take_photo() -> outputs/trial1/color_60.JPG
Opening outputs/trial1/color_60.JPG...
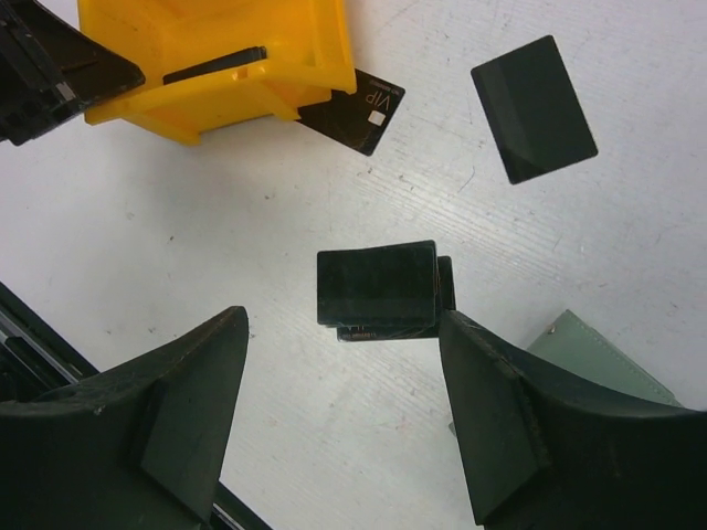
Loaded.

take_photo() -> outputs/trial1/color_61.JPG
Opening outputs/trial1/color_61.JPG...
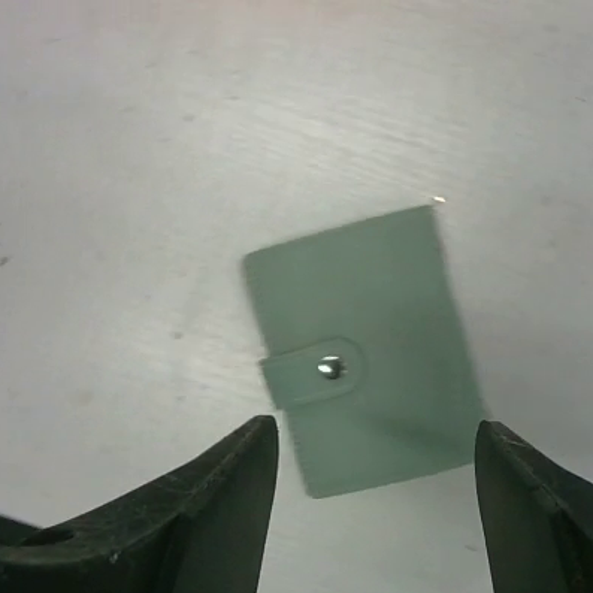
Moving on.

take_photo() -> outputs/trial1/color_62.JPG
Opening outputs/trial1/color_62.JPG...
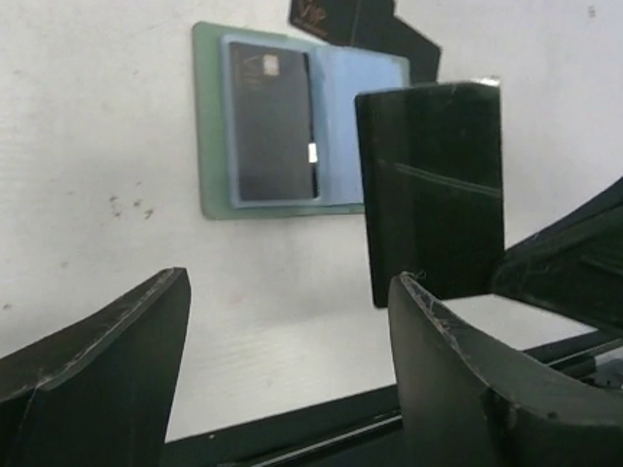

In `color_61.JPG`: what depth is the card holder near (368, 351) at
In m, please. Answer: It's 0.247 m away.
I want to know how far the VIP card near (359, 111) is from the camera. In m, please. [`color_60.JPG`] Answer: Maybe 0.317 m.
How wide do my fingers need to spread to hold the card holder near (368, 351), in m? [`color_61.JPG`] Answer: The card holder near (368, 351): about 0.086 m.
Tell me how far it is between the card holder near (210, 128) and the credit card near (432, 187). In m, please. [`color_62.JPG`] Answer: roughly 0.136 m
